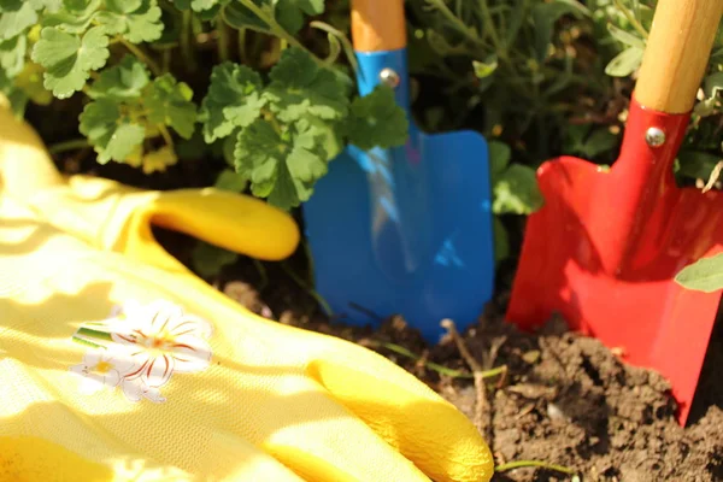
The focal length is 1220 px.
Prompt: If I'm looking through this camera, how far away is the green leaf located at x=280, y=163?
A) 21.8 inches B) 9.6 inches C) 14.5 inches D) 6.4 inches
Response: A

Prompt: The green leaf located at x=280, y=163: how wide?
A) 0.6 inches B) 1.6 inches C) 0.9 inches D) 0.3 inches
Response: B

